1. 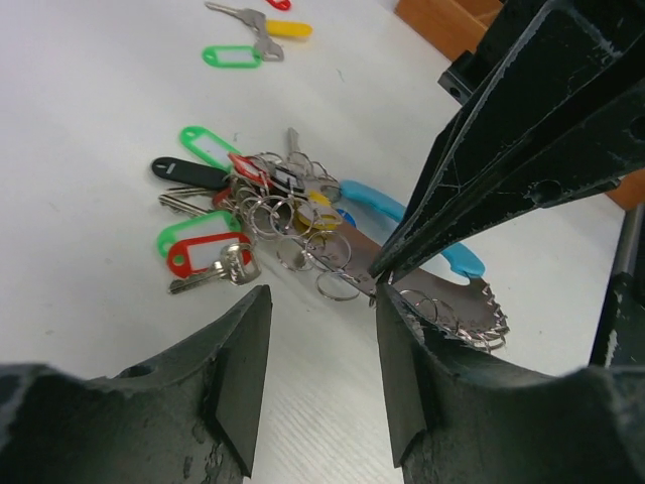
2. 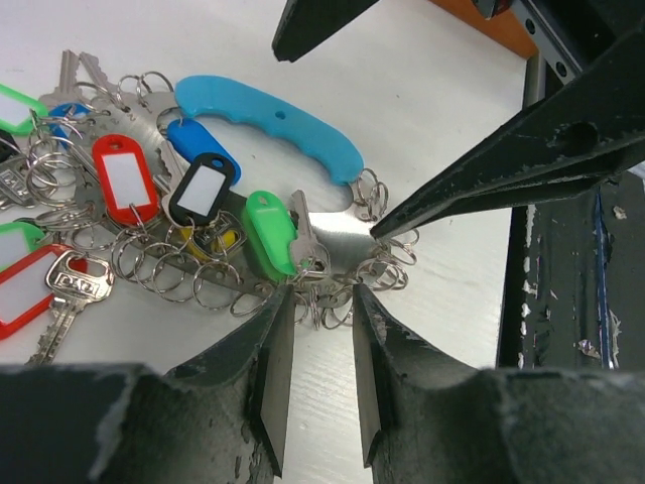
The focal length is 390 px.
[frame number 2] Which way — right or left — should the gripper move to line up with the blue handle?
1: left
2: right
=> 1: left
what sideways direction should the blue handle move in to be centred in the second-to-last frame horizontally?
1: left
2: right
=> 1: left
